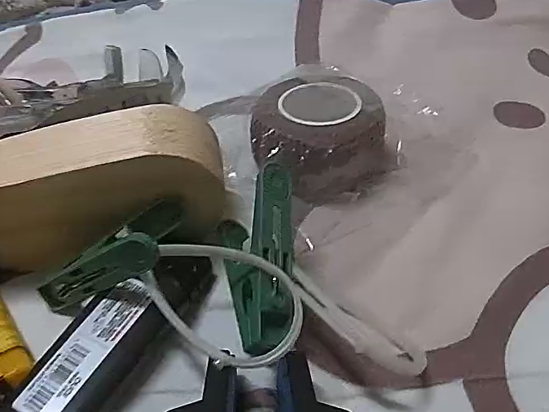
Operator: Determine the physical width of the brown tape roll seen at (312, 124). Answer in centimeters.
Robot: Approximately 5 centimeters
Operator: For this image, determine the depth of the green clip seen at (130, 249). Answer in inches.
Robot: Approximately 5 inches
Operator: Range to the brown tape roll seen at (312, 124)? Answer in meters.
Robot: Approximately 0.16 meters
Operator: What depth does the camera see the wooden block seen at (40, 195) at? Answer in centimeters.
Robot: Approximately 13 centimeters
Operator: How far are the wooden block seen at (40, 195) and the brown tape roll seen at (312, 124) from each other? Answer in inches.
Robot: Approximately 3 inches
